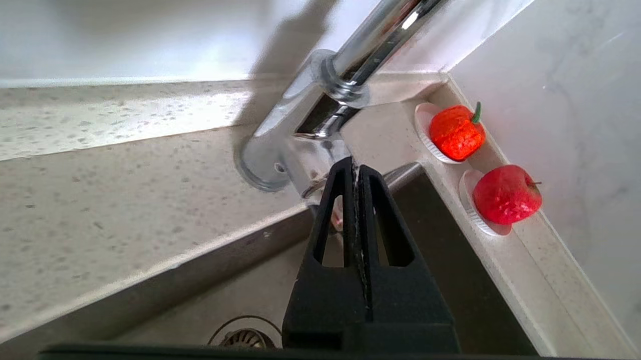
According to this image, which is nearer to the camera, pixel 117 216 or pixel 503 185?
pixel 117 216

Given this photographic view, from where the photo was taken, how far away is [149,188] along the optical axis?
21.5cm

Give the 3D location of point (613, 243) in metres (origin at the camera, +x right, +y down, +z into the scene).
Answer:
(0.399, 0.079, 0.435)

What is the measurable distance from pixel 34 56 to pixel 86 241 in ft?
0.324

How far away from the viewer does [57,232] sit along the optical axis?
0.178 metres

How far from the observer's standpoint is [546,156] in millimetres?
468

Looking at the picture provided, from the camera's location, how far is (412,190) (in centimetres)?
48.9

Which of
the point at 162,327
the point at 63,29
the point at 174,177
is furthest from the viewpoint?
the point at 162,327

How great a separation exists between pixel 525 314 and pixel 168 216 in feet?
1.455

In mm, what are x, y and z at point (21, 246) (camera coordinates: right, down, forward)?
(-155, 32, 168)

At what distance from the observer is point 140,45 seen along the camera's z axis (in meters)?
0.183

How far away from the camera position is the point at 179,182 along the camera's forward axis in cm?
22.9

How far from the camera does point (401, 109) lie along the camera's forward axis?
1.606ft

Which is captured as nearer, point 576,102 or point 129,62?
point 129,62

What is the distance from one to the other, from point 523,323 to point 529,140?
0.259 m

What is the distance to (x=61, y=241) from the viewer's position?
177mm

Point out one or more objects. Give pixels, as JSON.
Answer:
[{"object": "tap lever", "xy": [321, 187]}]

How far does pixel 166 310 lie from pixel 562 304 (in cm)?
53.3
